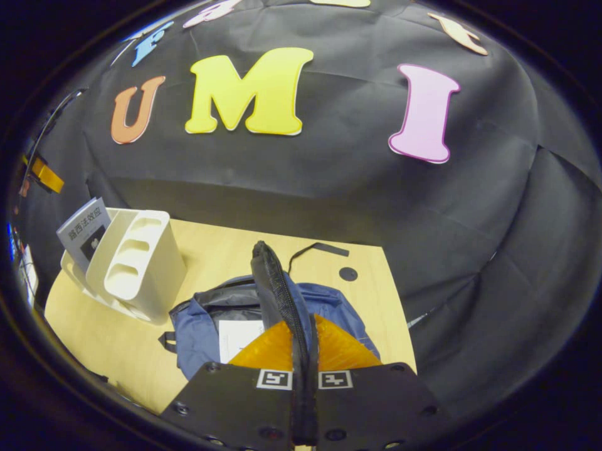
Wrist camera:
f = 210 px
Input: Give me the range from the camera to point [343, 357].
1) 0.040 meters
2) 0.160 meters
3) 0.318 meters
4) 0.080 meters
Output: 4
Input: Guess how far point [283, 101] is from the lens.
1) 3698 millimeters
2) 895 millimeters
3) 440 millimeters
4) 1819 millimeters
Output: 3
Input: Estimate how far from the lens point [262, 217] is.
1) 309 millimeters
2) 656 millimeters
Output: 2
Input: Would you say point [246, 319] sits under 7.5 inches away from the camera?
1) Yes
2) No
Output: 2
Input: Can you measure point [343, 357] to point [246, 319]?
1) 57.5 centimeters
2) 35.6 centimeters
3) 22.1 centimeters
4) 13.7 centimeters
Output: 2
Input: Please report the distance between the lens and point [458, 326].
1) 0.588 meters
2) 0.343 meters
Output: 1
